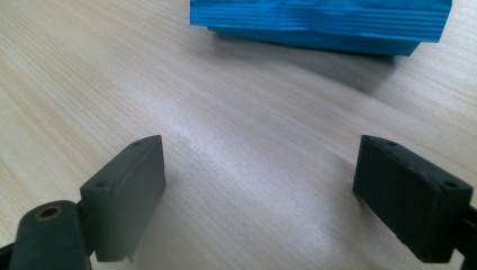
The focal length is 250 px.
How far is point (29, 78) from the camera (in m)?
0.13
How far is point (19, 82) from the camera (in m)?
0.13
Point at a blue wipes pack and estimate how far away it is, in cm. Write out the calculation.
Pixel: (368, 26)
Edge pixels: (208, 27), (443, 27)
Size in pixels = 443 − 208 = 235 px
Real size ≈ 10.2 cm
Depth = focal length × real size / size in pixels = 250 × 10.2 / 235 = 10.9 cm
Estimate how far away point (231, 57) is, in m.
0.14
